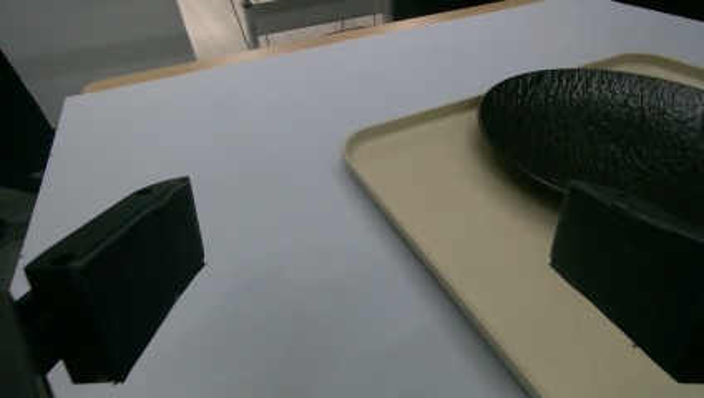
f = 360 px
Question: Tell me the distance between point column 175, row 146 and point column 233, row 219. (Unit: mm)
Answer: 117 mm

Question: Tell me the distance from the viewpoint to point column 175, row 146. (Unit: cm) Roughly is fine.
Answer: 31 cm

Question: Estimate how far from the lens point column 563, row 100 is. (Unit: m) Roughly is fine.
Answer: 0.32 m

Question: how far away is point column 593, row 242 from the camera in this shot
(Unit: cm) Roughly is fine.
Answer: 8 cm

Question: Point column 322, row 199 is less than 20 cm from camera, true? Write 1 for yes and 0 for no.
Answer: 0

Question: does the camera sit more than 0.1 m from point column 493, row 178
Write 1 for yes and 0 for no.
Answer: 1

